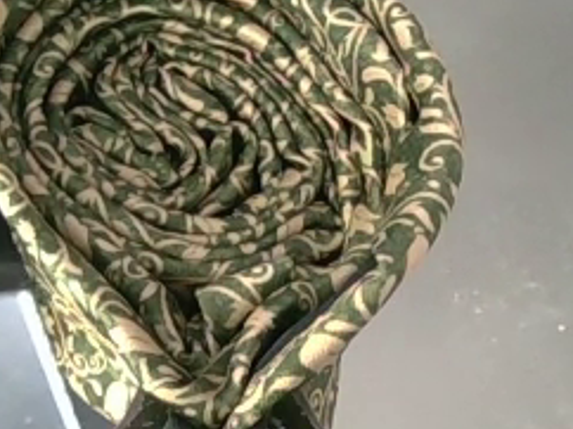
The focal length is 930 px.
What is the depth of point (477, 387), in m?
0.329
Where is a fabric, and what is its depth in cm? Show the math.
Pixel: (219, 133)
Endpoints: (20, 247), (446, 74)
Size in the image = sqrt((446 - 20)**2 + (247 - 74)**2) = 460 px
Real size ~ 6.0 cm
Distance from the camera = focal length * real size / size in the image = 930 * 6.0 / 460 = 12.1 cm
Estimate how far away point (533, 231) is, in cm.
31.0
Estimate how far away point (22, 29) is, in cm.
13.1
